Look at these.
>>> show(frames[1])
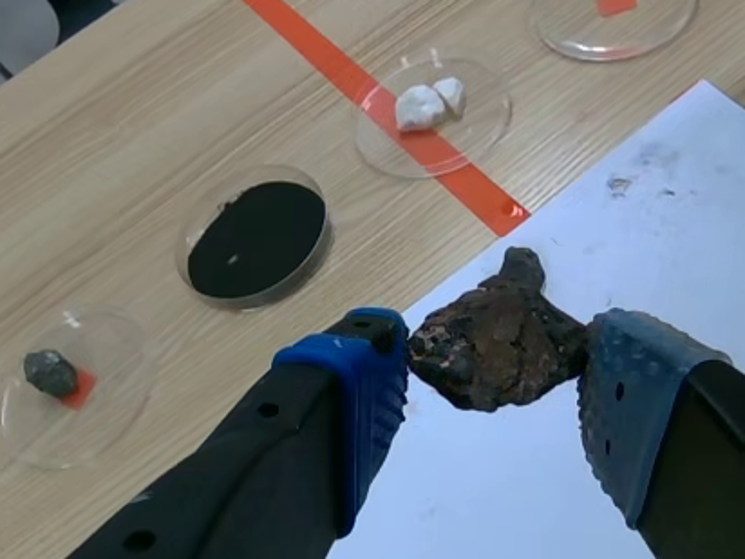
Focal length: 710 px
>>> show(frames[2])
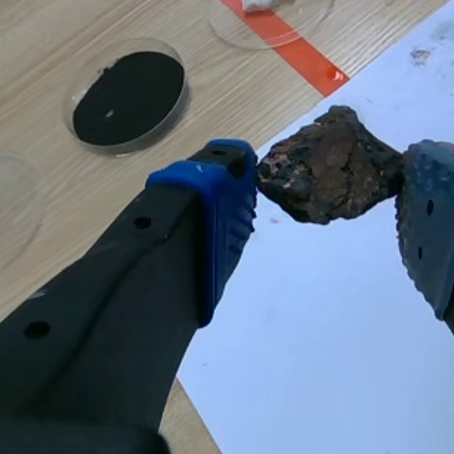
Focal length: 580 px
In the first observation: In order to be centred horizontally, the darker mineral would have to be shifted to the left.
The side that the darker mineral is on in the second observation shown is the right.
